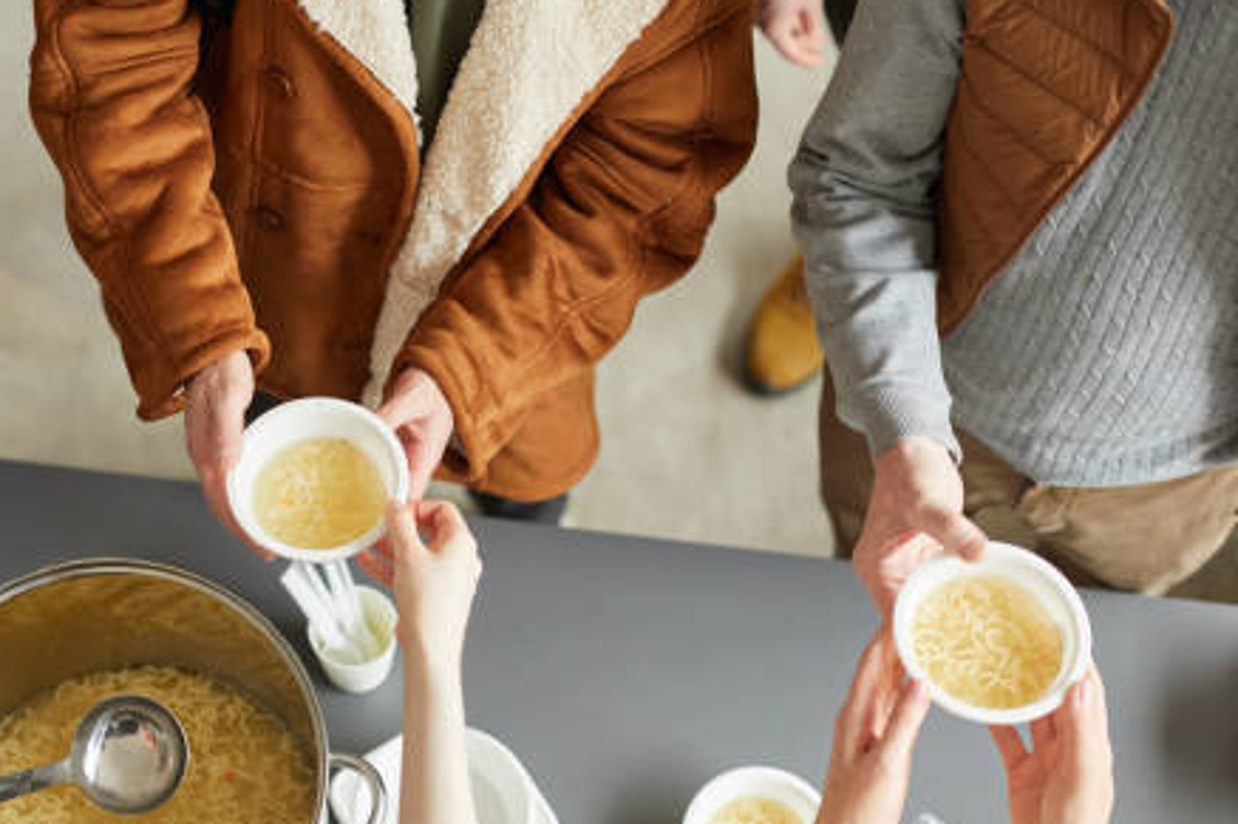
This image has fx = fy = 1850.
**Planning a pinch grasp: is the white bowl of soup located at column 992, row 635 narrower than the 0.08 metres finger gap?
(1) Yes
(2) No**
2

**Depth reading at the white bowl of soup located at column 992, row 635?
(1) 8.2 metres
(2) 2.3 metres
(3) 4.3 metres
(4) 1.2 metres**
4

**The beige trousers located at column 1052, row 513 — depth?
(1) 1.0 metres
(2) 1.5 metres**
2

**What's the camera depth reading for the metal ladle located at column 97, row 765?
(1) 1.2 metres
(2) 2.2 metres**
1

